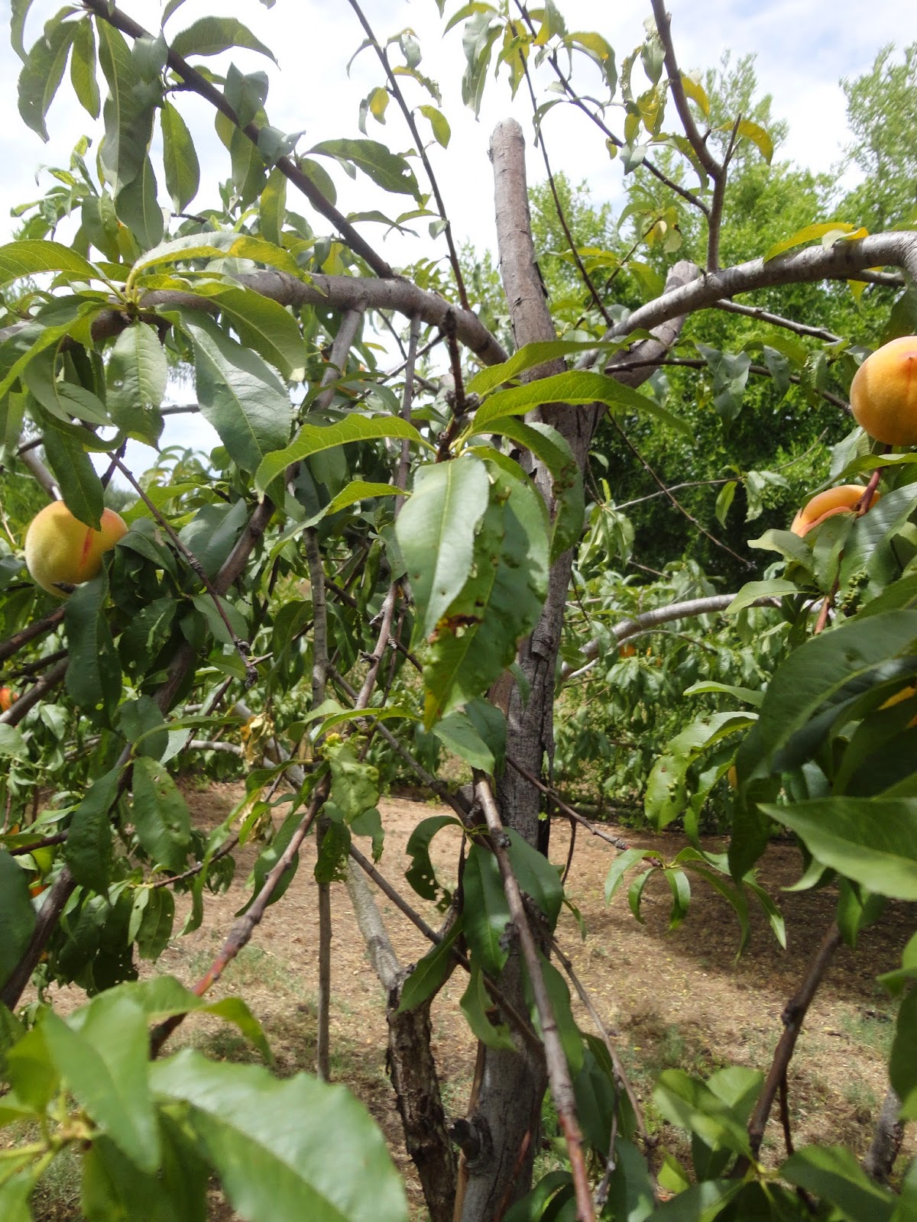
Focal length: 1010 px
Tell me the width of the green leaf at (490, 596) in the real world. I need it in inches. 1.3 inches
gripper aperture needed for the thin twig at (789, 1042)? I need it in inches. My estimate is 0.3 inches.
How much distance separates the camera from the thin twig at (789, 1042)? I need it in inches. 19.5 inches or so.
